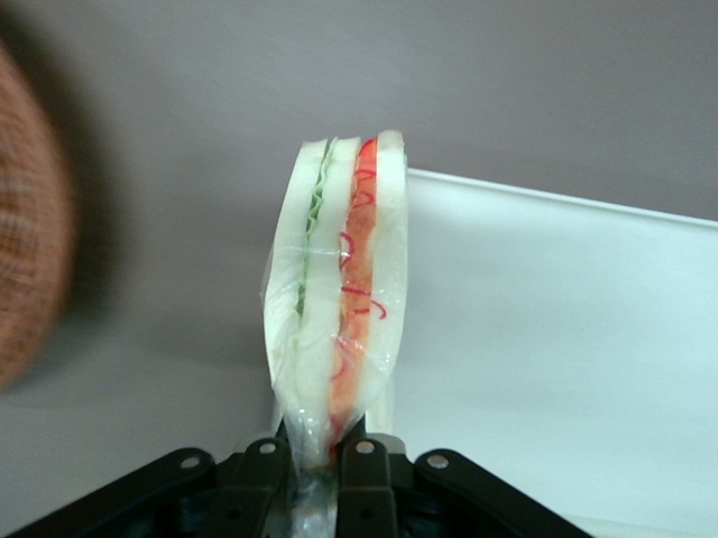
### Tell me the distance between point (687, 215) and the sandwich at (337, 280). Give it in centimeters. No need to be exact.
26 cm

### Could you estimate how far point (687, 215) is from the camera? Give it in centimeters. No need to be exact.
28 cm

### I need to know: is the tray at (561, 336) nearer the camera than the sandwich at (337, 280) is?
No

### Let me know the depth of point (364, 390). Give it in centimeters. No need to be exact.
13 cm

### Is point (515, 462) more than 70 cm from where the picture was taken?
No

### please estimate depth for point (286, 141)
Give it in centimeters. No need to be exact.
27 cm

